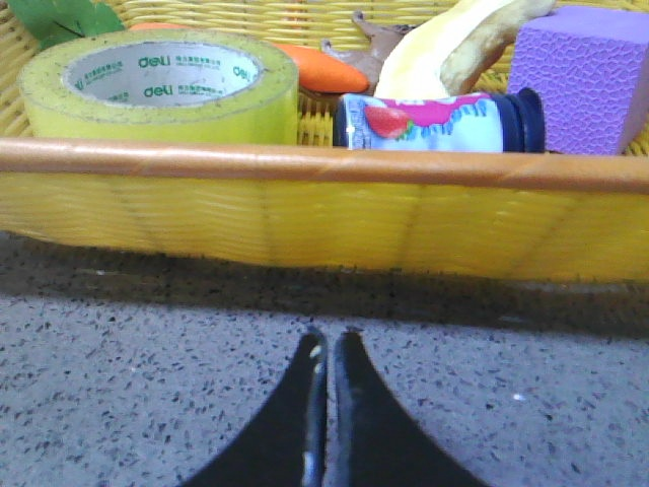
- Quick one: depth of pixel column 90, row 59? Round it.
- Pixel column 90, row 59 sits about 9 inches away.
- Which is farther out, pixel column 93, row 442 or pixel column 45, row 292?
- I'd go with pixel column 45, row 292.
- i need the depth for pixel column 256, row 135
Round it.
- It's roughly 7 inches from the lens.
- How far off is pixel column 378, row 350 from whoever took this picture? Round it.
- Around 7 inches.
- Depth of pixel column 55, row 316 from the viewer? Round it.
- Approximately 7 inches.
- Along the viewing direction, how far away is pixel column 514, row 329? Round it.
- It's roughly 7 inches from the lens.
